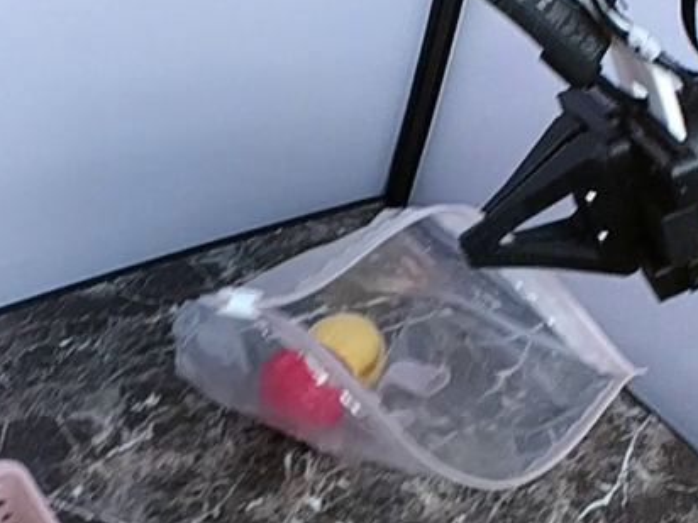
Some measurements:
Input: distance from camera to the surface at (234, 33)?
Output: 56.9 cm
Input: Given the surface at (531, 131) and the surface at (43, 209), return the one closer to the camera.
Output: The surface at (43, 209)
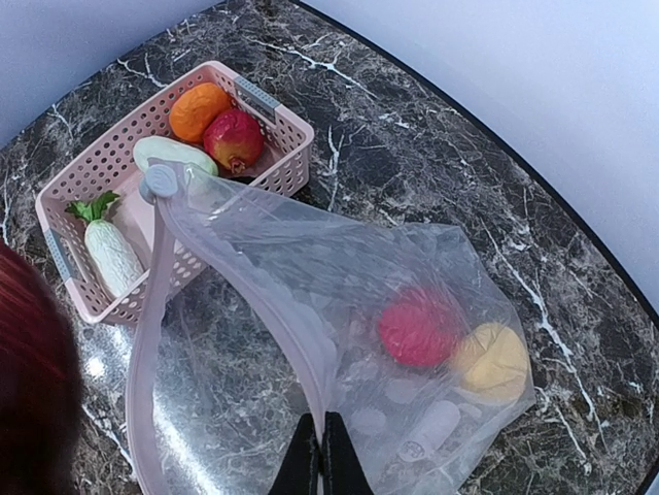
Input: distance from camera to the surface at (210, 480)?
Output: 29.2 cm
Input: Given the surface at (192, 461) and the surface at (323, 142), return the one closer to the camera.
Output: The surface at (192, 461)
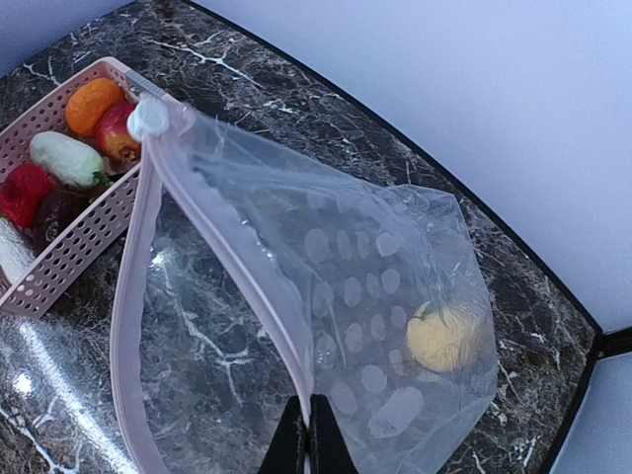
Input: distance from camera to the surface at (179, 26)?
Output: 52.7 cm
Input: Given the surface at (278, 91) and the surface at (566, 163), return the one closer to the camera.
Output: The surface at (566, 163)
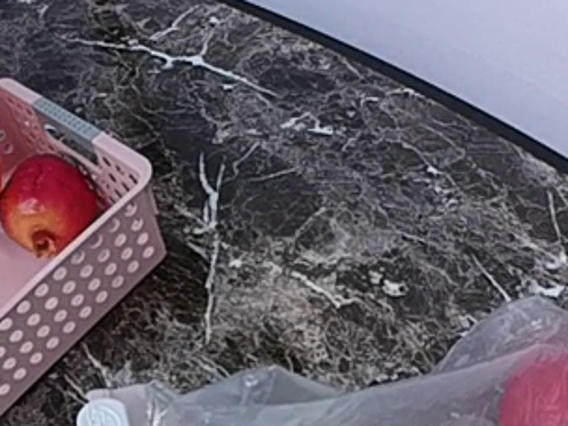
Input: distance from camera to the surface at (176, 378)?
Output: 38.8 cm
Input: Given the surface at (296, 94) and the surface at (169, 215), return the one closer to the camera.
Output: The surface at (169, 215)
